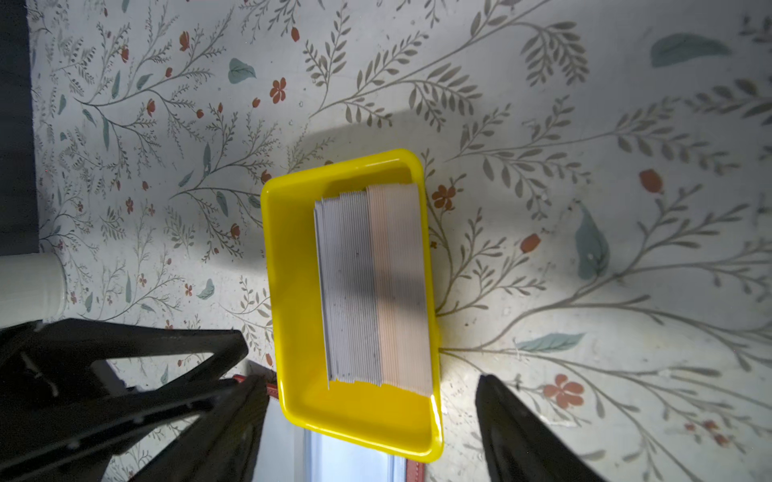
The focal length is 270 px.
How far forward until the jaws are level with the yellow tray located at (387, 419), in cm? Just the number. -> 2.6
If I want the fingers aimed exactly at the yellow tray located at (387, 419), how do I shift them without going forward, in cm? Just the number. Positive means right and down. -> [0.6, 5.8]
